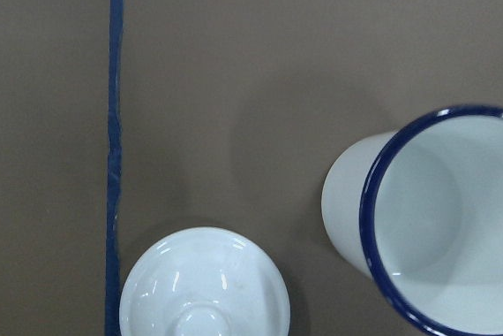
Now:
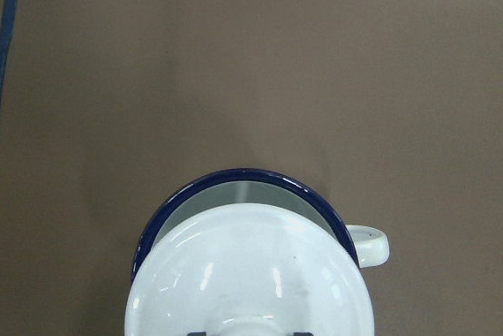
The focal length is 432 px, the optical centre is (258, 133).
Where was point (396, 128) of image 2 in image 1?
out of view
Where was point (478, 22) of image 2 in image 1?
out of view
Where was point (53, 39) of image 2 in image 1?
[166, 28]
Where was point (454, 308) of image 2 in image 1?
out of view
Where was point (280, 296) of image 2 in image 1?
out of view
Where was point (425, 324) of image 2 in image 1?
out of view
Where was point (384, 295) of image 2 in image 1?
out of view
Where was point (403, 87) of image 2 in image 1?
out of view
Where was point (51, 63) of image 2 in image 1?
[167, 52]
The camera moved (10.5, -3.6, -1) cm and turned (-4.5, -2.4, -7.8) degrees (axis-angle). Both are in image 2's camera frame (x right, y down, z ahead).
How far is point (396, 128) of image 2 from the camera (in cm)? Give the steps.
Same point in image 1: out of view, so can't triangulate
Depth ≈ 30.0 cm
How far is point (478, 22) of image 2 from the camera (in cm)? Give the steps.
Same point in image 1: out of view, so can't triangulate
Depth ≈ 30.1 cm
